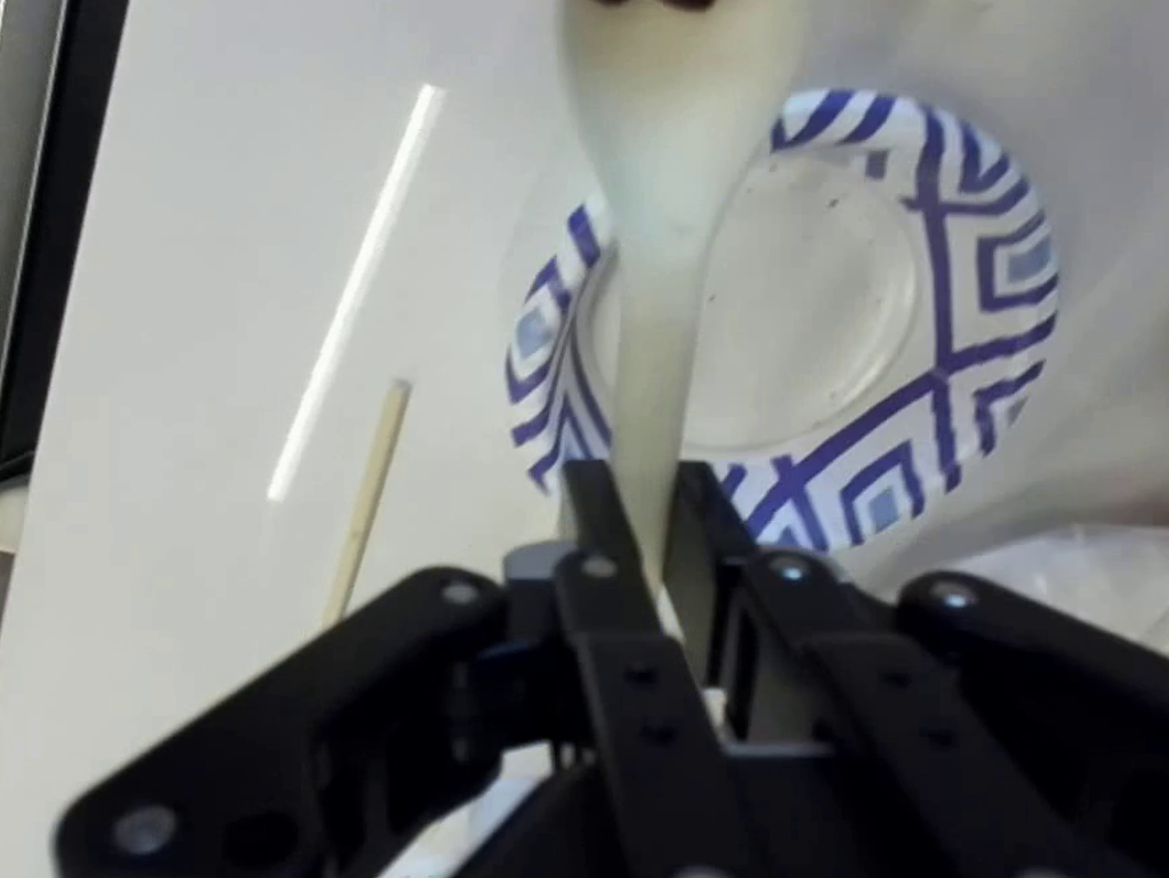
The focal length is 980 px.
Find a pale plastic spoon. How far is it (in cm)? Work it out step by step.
Pixel: (678, 76)
Edge pixels: (659, 585), (684, 9)
Size in the image = sqrt((684 - 659)^2 + (585 - 9)^2) = 577 px
Physical size: about 9.4 cm
Distance from the camera = focal length * physical size / size in the image = 980 * 9.4 / 577 = 16.0 cm
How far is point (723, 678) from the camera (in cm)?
13.7
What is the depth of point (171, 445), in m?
0.31
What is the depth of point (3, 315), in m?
0.34
